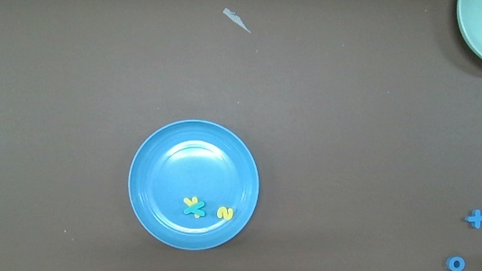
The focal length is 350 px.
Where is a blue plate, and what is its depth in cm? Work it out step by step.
Pixel: (193, 181)
Opposite edges: (129, 185), (258, 185)
Apparent span = 258 − 129 = 129 px
Real span ≈ 19.5 cm
Distance from the camera = focal length × real span / apparent span = 350 × 19.5 / 129 = 52.9 cm
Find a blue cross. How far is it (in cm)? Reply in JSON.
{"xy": [477, 217], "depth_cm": 54.5}
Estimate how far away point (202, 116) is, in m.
0.55
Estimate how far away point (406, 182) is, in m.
0.55
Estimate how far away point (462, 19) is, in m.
0.52
